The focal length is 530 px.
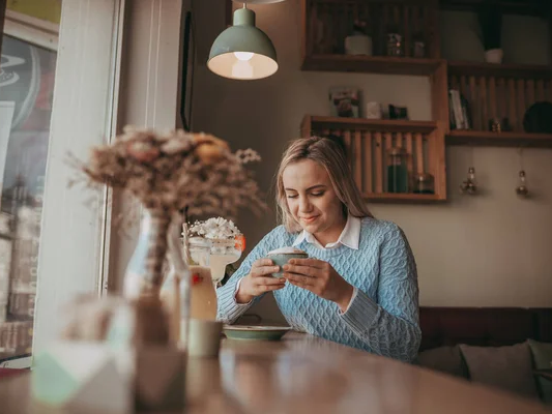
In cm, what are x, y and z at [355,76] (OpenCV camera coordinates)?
(55, -90, 364)

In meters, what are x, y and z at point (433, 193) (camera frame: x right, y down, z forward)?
(1.01, -0.09, 3.42)

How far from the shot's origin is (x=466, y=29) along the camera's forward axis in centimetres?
376

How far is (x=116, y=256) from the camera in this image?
1986 millimetres

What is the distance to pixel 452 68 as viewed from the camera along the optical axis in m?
3.55

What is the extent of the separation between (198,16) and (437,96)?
1.65 meters

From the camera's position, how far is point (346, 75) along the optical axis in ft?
11.9

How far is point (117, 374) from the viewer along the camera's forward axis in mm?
521

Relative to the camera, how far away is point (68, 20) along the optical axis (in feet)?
6.04

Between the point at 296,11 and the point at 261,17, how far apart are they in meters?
0.25

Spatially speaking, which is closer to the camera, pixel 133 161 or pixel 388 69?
pixel 133 161

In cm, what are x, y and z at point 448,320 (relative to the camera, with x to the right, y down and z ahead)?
(102, 67, 314)

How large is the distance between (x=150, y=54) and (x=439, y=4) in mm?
2365

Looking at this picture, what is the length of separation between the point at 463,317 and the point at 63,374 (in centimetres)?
298

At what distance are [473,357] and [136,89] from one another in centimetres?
219

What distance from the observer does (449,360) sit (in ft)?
9.47

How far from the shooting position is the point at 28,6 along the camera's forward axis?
1.41 metres

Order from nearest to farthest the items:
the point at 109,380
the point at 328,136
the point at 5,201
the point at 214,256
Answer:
1. the point at 109,380
2. the point at 5,201
3. the point at 214,256
4. the point at 328,136

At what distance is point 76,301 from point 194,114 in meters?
3.03

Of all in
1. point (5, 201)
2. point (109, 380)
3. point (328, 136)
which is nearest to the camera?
point (109, 380)

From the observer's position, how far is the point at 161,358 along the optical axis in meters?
0.54

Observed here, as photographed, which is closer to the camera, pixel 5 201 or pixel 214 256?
pixel 5 201

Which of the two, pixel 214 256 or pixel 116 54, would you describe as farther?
pixel 116 54
